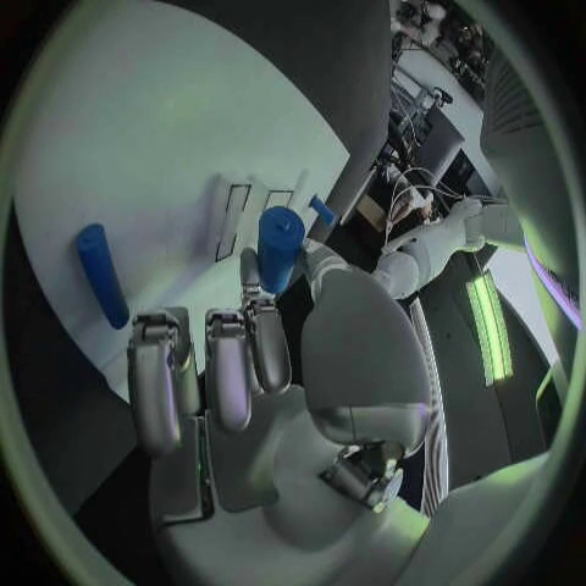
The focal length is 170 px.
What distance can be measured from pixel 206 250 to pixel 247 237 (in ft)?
0.120

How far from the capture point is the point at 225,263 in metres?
0.159

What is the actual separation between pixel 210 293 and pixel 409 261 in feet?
1.203

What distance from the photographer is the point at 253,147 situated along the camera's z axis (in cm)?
9.8

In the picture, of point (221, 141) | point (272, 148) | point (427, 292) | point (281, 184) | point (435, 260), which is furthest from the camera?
point (427, 292)

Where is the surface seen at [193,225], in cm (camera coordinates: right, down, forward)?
(-6.5, -3.7, 9.8)

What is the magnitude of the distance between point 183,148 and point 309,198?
0.198 metres

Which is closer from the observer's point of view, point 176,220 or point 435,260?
point 176,220

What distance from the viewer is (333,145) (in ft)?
0.621

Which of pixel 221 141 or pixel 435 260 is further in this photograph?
pixel 435 260

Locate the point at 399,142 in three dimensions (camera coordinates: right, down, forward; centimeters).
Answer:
(44.8, -48.6, 46.6)

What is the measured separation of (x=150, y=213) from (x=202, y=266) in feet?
0.222

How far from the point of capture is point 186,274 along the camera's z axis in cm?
11.9

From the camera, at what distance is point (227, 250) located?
131mm

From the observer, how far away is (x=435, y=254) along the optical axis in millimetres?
292

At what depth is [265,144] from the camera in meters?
0.104

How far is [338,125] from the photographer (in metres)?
0.162

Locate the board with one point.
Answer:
[134, 136]
